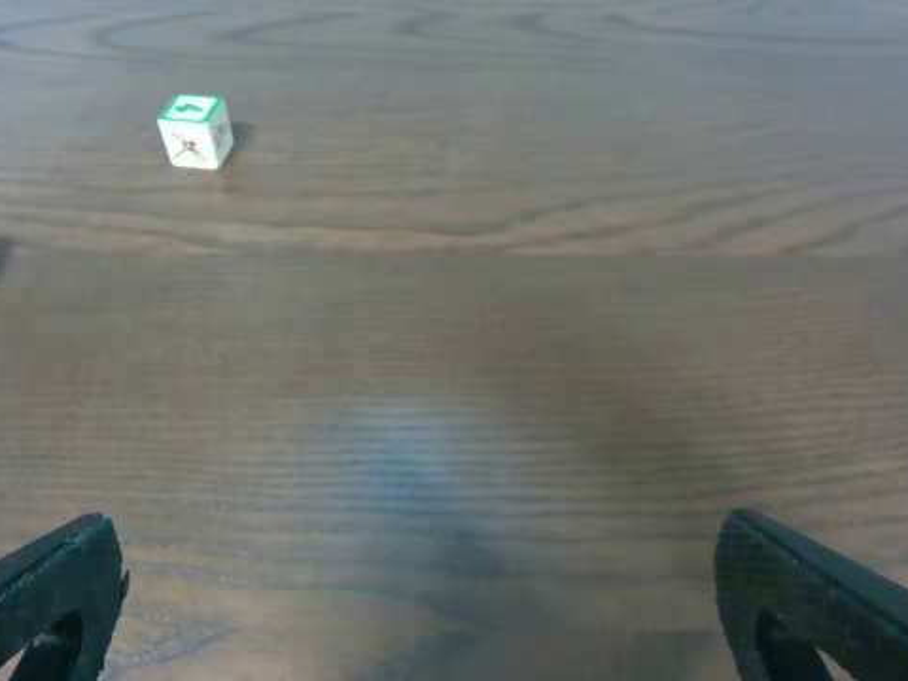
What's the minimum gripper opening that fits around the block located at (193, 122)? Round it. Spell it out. Four centimetres
